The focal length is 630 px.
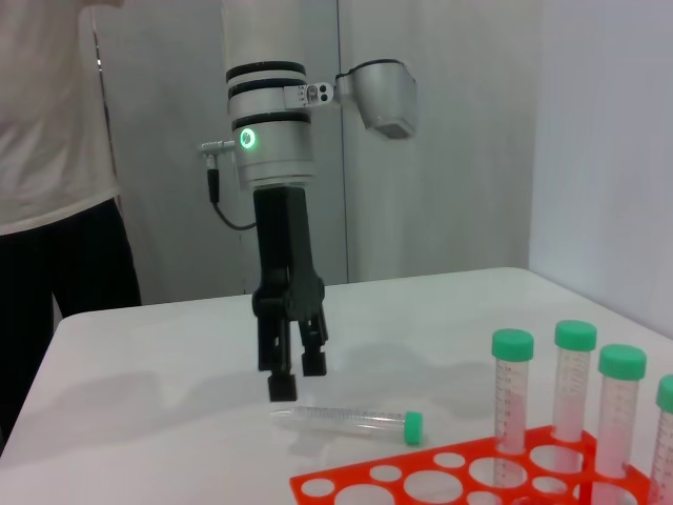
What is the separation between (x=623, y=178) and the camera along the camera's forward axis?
70.6cm

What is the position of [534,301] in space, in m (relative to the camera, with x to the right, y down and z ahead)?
(0.239, 0.059, 0.801)

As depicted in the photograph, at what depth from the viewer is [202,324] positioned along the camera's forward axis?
2.442ft

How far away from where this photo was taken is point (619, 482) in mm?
235

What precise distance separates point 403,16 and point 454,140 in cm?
31.1

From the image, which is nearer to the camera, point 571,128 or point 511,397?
point 511,397

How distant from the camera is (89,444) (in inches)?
19.95

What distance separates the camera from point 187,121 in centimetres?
165.5

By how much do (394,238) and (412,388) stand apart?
0.895m

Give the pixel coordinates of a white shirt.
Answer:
[53, 117]

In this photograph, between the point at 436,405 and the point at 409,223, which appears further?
the point at 409,223

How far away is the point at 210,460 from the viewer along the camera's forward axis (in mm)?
484

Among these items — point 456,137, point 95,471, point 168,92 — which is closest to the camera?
point 95,471

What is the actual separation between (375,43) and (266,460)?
113.7cm

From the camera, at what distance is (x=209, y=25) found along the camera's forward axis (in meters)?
1.591

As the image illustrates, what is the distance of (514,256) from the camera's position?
101.9 cm

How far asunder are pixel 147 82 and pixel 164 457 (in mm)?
1320

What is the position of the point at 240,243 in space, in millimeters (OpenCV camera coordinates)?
(-287, -29, 1767)
